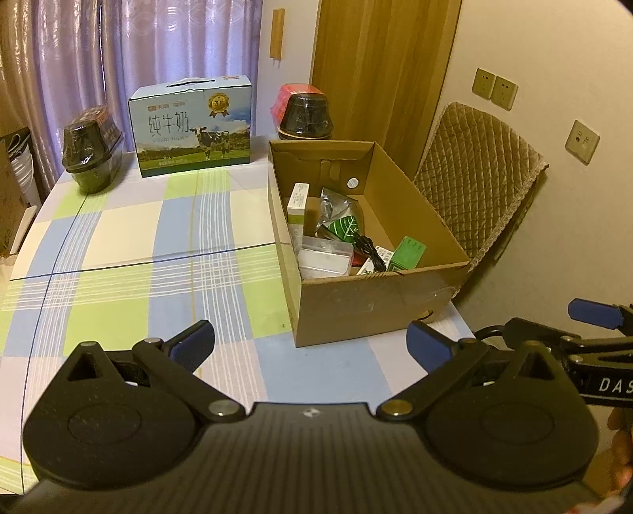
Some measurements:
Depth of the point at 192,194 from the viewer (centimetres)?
58.2 centimetres

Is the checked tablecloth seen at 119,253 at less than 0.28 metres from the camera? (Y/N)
N

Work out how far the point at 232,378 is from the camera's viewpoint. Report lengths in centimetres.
32.4 centimetres

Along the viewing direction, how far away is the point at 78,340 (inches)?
12.4 inches

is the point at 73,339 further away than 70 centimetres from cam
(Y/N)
N

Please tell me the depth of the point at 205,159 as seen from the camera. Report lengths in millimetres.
640 millimetres

